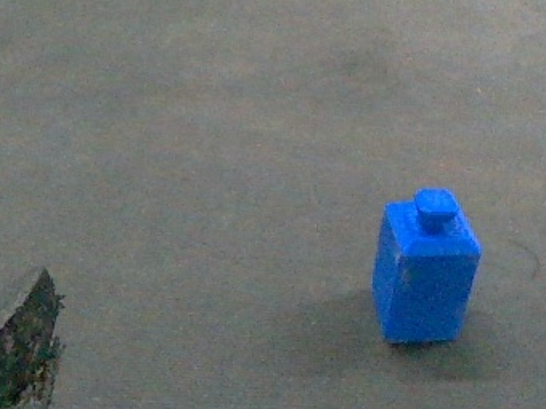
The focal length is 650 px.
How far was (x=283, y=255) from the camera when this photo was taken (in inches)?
17.76

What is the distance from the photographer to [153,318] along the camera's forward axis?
1.315 feet

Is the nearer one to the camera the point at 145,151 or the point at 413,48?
the point at 145,151

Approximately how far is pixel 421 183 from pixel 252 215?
145 millimetres

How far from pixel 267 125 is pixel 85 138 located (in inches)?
6.41

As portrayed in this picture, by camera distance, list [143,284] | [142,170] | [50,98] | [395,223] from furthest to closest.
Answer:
[50,98], [142,170], [143,284], [395,223]

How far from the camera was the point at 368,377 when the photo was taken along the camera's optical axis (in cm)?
36.9

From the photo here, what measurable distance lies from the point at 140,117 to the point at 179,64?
13.0 cm

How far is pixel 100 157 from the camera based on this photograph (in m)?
0.55

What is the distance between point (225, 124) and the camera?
0.60 metres

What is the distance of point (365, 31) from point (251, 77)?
0.21 metres

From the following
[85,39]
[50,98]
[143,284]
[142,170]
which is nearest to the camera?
[143,284]

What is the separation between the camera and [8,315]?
0.09 meters

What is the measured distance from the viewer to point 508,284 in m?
0.43

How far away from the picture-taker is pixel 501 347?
0.39 meters

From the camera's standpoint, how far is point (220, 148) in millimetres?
566

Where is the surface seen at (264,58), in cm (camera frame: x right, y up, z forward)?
(-1.0, 16.8, 73.8)

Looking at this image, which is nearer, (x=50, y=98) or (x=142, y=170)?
(x=142, y=170)

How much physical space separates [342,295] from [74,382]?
0.17 m

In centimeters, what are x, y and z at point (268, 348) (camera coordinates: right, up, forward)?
(-0.2, -8.3, 38.4)

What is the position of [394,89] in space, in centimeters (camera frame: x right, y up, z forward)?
(12.9, 12.4, 68.5)

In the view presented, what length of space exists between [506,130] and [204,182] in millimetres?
298

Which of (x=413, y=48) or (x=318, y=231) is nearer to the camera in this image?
(x=318, y=231)
